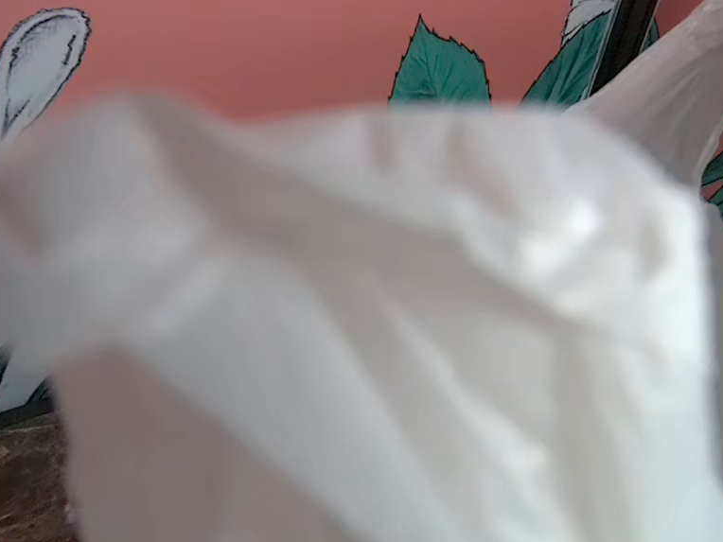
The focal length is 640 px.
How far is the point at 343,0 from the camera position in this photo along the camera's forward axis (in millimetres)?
563

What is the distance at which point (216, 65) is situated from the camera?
52.8cm

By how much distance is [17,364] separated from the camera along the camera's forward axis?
553 millimetres

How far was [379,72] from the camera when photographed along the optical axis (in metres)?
0.619

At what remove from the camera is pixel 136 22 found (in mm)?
479

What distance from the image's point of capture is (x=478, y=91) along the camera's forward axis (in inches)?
27.58
